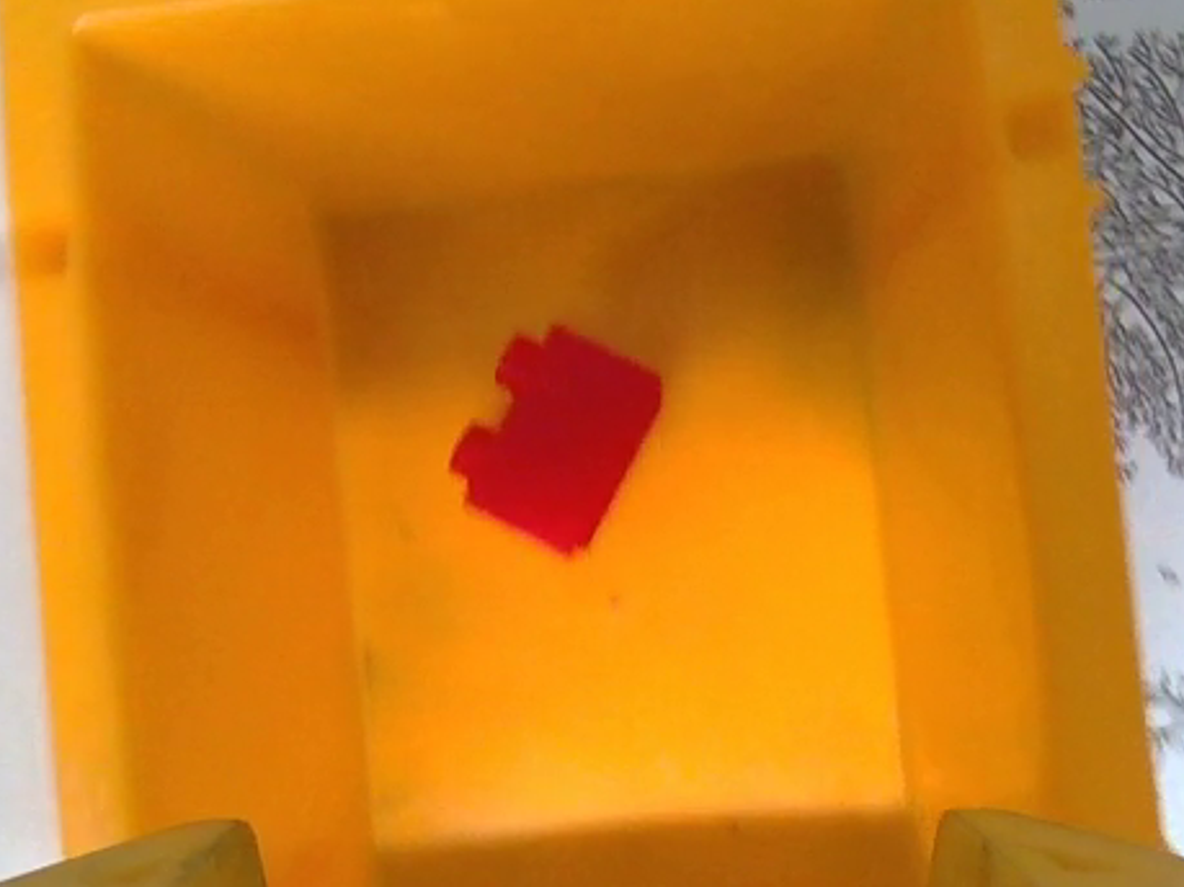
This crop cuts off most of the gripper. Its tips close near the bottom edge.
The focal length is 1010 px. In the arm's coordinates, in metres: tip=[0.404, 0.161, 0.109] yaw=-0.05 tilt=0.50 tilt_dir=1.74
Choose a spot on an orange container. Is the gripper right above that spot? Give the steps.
Orange container: at (592, 808)
Spot straight below the gripper: (648, 697)
Gap right in the image ≈ -0.011 m
Gap up in the image ≈ -0.021 m
Image right, in the arm's axes = (cos(yaw), sin(yaw)) = (cos(-0.05), sin(-0.05)) = (0.999, -0.050)
Image up, in the arm's axes = (-sin(yaw), cos(yaw)) = (0.050, 0.999)
Move = gap right * image right + gap up * image up = -0.011 * (0.999, -0.050) + (-0.021) * (0.050, 0.999) = (-0.012, -0.020) m
New position = tip + move = (0.404, 0.161) + (-0.012, -0.020) = (0.392, 0.141) m
Length of the move = sqrt((-0.012)^2 + (-0.020)^2) = 0.023 m
Lined up (within 0.02 m)? 0.023 >= 0.02, so no
